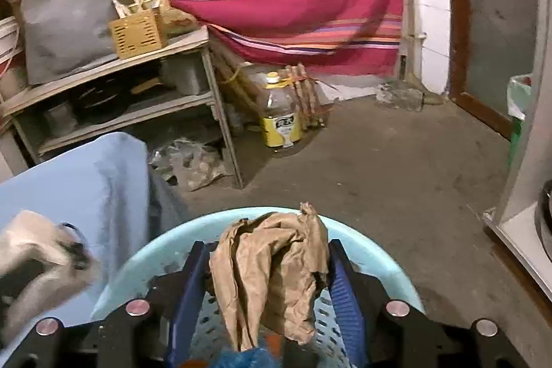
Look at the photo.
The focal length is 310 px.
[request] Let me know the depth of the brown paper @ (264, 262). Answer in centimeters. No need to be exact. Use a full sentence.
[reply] The brown paper @ (264, 262) has a depth from the camera of 11 centimeters.
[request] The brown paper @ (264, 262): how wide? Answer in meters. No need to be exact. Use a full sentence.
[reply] The true width of the brown paper @ (264, 262) is 0.04 meters.
